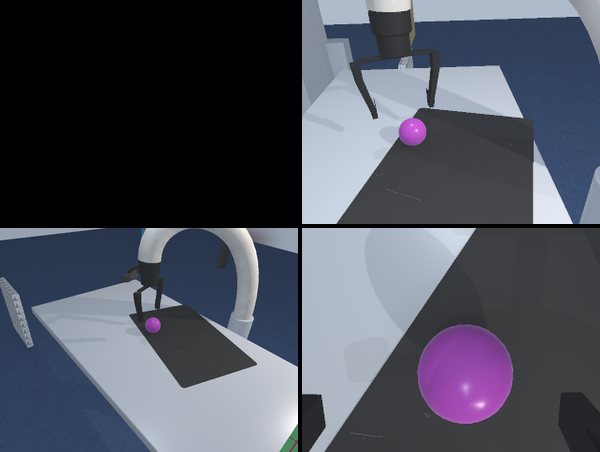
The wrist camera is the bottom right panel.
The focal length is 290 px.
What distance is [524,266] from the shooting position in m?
0.17

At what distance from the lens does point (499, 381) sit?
154 millimetres

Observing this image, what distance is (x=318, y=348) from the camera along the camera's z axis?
0.678ft

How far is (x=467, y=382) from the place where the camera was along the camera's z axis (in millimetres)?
149

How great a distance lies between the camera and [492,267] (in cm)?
17.5

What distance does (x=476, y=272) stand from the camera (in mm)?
177

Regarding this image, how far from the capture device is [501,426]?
0.23 metres

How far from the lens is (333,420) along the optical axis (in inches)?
9.20

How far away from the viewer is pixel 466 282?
0.592ft
